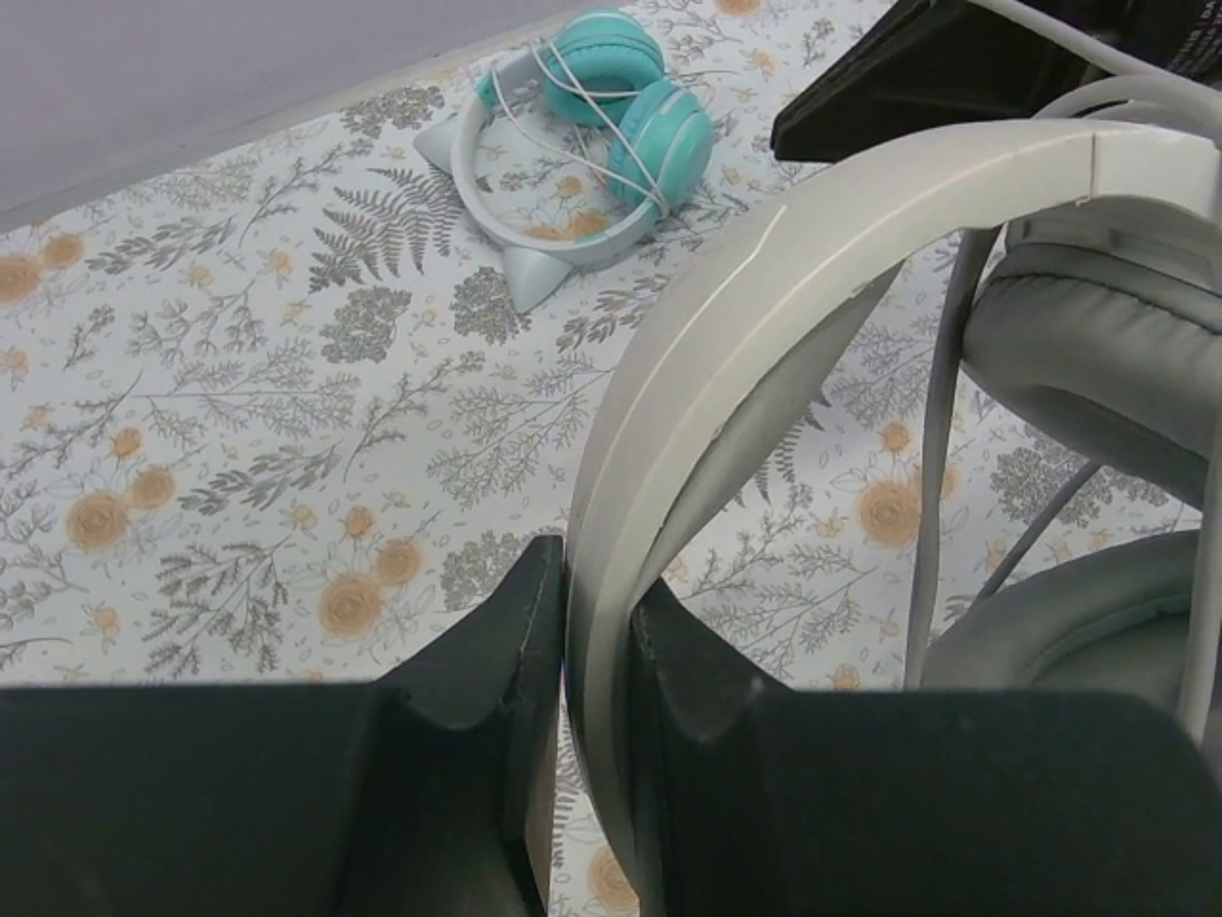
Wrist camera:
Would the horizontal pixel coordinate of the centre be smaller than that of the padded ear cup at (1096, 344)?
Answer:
Yes
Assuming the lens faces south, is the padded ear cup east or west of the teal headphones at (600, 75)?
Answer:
West
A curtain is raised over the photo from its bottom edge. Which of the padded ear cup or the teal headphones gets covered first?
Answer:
The padded ear cup
